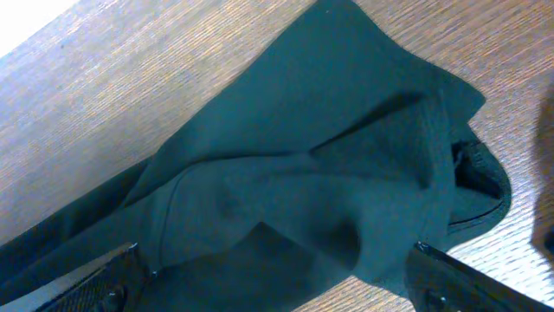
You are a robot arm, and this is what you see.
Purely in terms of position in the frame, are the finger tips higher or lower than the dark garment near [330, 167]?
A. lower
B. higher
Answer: A. lower
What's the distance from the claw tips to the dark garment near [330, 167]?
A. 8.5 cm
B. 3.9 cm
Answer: A. 8.5 cm
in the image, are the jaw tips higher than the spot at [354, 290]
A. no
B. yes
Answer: B. yes
